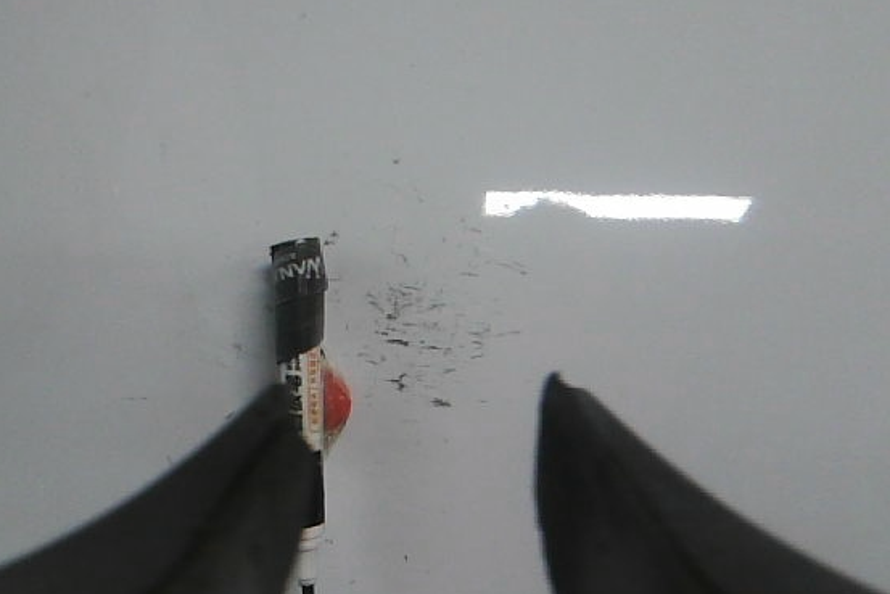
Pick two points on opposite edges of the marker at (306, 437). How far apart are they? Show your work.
Real size ≈ 14.7 cm
Edge pixels: (297, 240), (314, 592)
Apparent size = √((314 - 297)² + (592 - 240)²) = 352 px
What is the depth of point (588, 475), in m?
0.099
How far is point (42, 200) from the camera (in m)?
0.321
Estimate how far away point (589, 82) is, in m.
0.324
